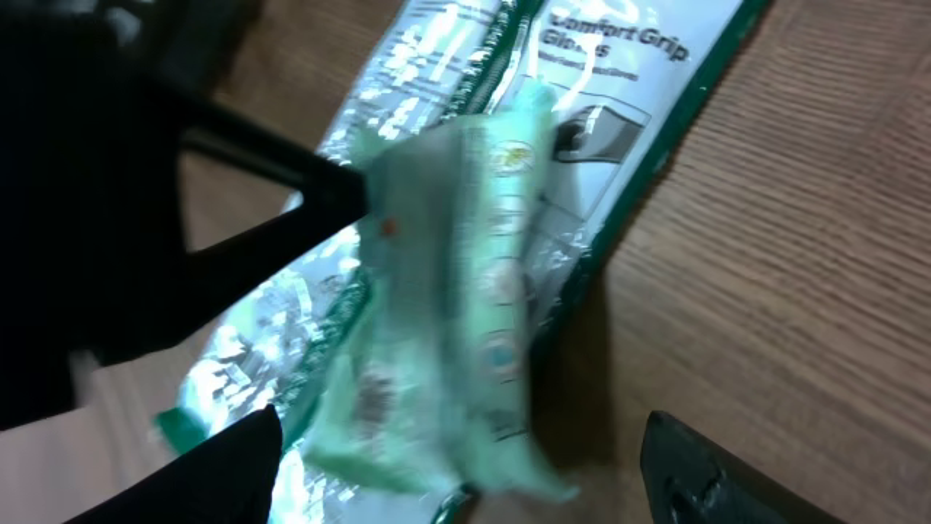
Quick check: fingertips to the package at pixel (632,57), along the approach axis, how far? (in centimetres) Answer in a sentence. The fingertips would draw level with the package at pixel (632,57) after a forward move of 9.2 centimetres.
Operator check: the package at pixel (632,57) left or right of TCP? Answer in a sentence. The lateral correction needed for the package at pixel (632,57) is to the right.
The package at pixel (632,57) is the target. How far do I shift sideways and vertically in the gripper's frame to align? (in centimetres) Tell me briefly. Shift 5.4 centimetres right and 6.8 centimetres up.
